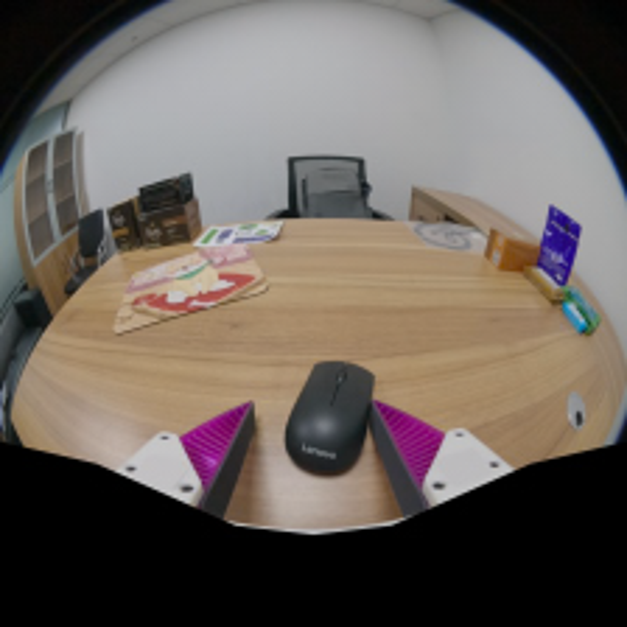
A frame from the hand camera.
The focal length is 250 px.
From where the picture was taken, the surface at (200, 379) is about 8.9 in away.
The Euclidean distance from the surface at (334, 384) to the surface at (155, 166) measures 81.6 in.
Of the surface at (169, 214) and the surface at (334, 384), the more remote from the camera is the surface at (169, 214).
